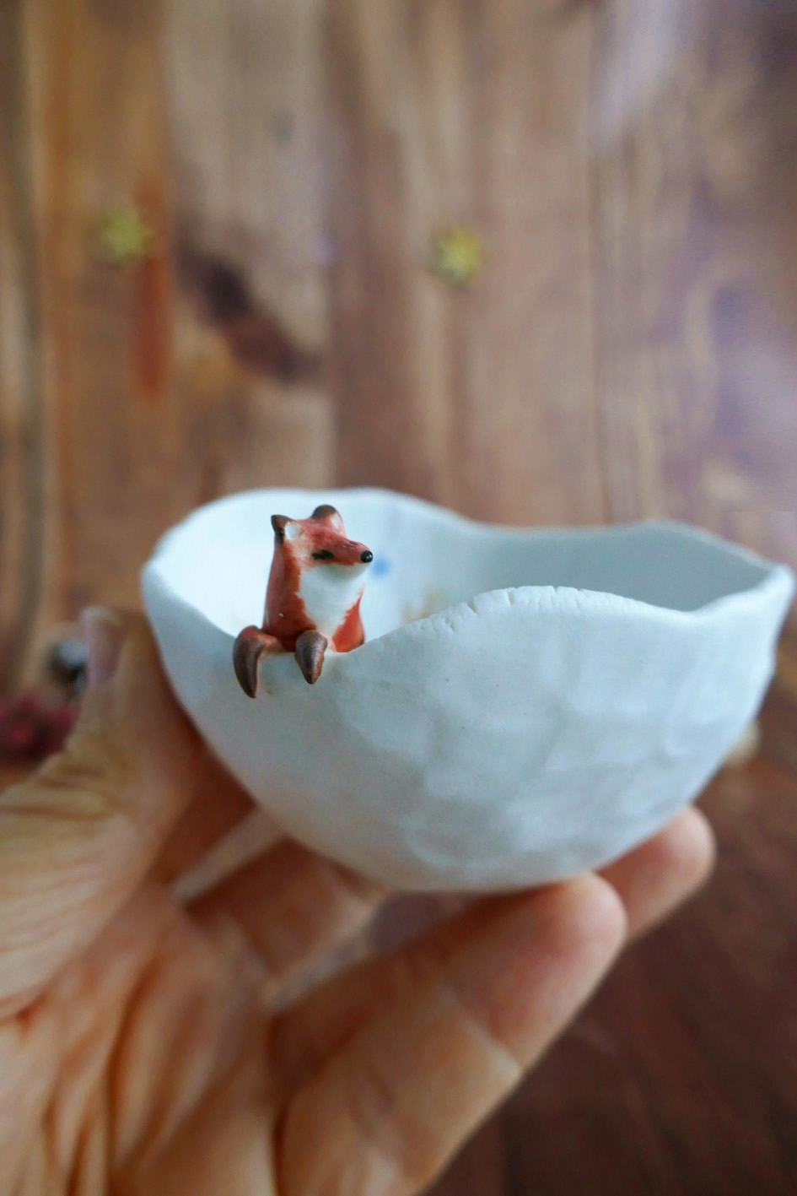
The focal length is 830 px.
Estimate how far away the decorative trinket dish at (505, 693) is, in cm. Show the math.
Edges: (142, 598), (774, 669)
Physical size ~ 9.5 cm
Size in the image = sqrt((774 - 142)**2 + (669 - 598)**2) = 636 px
Distance from the camera = focal length * physical size / size in the image = 830 * 9.5 / 636 = 12.4 cm
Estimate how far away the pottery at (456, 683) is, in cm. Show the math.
Edges: (140, 595), (775, 667)
Physical size ~ 9.5 cm
Size in the image = sqrt((775 - 140)**2 + (667 - 595)**2) = 639 px
Distance from the camera = focal length * physical size / size in the image = 830 * 9.5 / 639 = 12.3 cm
